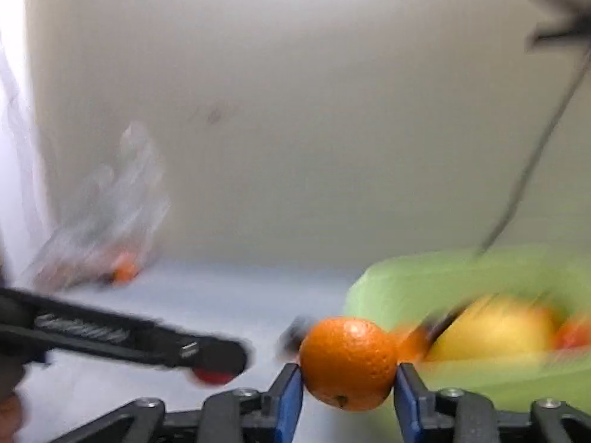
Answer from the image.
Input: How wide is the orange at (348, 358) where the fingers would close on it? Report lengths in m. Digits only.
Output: 0.031
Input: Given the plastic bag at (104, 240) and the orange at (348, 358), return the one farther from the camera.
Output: plastic bag
